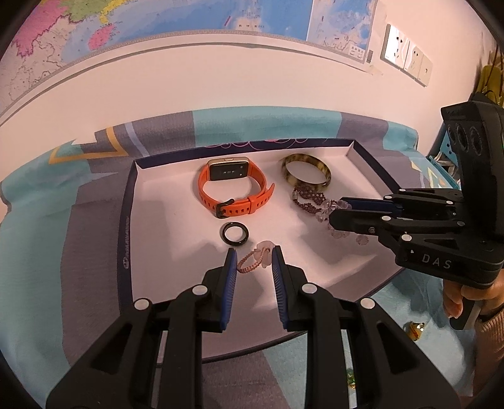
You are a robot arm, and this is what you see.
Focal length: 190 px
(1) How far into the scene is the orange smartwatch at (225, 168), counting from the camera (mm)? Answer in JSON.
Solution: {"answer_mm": 193}
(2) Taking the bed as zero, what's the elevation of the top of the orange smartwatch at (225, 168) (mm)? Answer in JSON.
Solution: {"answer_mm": 22}
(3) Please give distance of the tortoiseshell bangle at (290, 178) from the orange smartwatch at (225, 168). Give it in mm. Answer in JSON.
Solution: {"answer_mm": 71}
